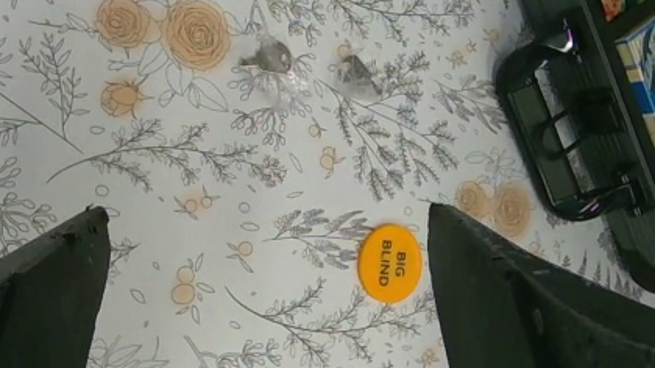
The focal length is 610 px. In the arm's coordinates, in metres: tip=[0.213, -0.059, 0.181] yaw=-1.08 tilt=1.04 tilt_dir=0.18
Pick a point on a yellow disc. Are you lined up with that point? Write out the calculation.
Yellow disc: at (392, 251)
Where the gripper would land, going straight down: (104, 215)
Error right in the image: about 0.180 m
Error up in the image: about -0.025 m
Image right, in the arm's axes = (cos(yaw), sin(yaw)) = (cos(-1.08), sin(-1.08)) = (0.471, -0.882)
Image up, in the arm's axes = (-sin(yaw), cos(yaw)) = (0.882, 0.471)
Move = error right * image right + error up * image up = 0.180 * (0.471, -0.882) + (-0.025) * (0.882, 0.471) = (0.063, -0.171) m
Target = tip + move = (0.213, -0.059) + (0.063, -0.171) = (0.276, -0.230) m
Length of the move = sqrt(0.063^2 + (-0.171)^2) = 0.182 m
Lined up (within 0.02 m)? 0.182 >= 0.02, so no
